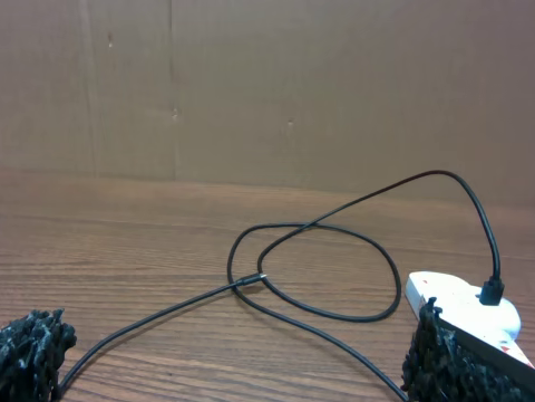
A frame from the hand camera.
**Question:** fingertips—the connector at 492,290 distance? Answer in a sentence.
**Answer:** The Euclidean distance from the gripper fingertips to the connector at 492,290 is 27.7 cm.

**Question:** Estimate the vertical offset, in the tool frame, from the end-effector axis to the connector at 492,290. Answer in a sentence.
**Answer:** The gripper's vertical error to the connector at 492,290, expressed in its own frame, is 11.2 cm down.

